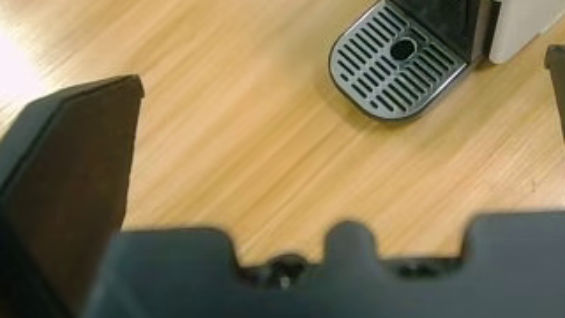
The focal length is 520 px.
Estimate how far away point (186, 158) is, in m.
0.396
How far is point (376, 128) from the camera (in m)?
0.383
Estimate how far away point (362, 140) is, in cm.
38.1
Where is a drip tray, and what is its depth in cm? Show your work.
Pixel: (389, 62)
Opposite edges: (353, 26), (429, 103)
Span in pixels = √((429 - 353)² + (103 - 26)²) = 108 px
Actual span ≈ 8.1 cm
Depth = focal length · actual span / span in pixels = 520 · 8.1 / 108 = 39.0 cm
